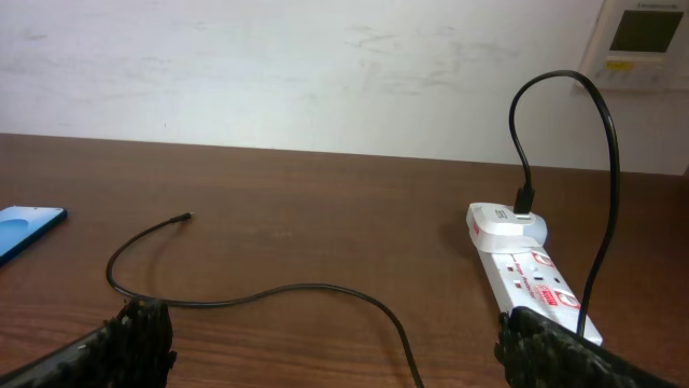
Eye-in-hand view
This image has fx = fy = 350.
Find the depth of the socket at (521, 259). (in meters) Roughly is fine. Leave out the unit.
=> 0.34
Tell me which way, left or right, the TCP should go for the socket at (521, 259).
=> right
